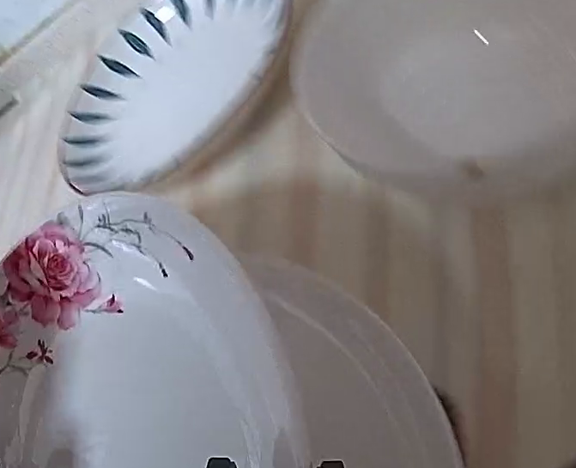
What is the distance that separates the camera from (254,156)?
0.265 meters

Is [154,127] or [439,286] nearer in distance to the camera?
[439,286]

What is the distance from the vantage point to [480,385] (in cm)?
16.3

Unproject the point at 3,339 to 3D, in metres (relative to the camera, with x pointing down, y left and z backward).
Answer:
(0.041, 0.123, -0.202)

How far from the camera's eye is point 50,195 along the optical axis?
37.3cm

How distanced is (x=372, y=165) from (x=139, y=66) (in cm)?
26.2

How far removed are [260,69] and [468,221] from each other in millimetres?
137

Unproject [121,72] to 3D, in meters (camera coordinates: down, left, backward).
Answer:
(-0.121, 0.118, -0.361)

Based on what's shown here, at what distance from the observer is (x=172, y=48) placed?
0.355 m

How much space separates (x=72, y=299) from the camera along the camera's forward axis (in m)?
0.192

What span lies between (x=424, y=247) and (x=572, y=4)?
10.9 centimetres

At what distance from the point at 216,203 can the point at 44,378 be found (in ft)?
0.390

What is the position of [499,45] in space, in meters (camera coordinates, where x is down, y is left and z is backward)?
(-0.088, -0.093, -0.215)

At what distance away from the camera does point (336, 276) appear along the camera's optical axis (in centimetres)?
21.1

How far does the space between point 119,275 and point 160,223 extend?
0.121ft

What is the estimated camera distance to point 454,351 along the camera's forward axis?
0.568ft

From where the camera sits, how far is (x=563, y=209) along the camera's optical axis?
172 mm

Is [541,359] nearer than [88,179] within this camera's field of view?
Yes

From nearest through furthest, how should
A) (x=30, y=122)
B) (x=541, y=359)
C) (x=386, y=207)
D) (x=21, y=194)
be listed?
(x=541, y=359) < (x=386, y=207) < (x=21, y=194) < (x=30, y=122)

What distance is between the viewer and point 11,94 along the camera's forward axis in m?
0.510

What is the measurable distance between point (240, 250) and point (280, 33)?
0.123 meters

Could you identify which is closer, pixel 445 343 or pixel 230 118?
pixel 445 343

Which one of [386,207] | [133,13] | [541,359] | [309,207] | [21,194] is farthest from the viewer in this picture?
[21,194]
